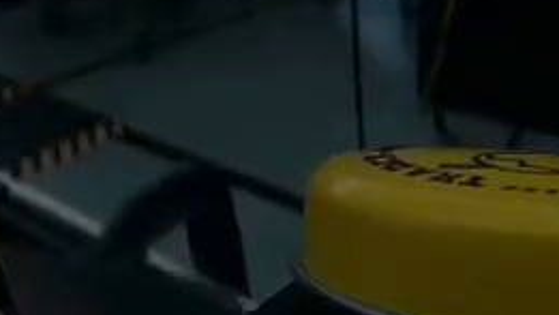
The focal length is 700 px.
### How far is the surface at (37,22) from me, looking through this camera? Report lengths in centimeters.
approximately 344.2cm

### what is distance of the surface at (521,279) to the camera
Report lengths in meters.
approximately 0.068m

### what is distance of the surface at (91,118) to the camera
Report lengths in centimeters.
approximately 256.2cm

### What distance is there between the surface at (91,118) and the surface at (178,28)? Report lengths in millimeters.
approximately 916mm

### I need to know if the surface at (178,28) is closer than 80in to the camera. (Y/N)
N

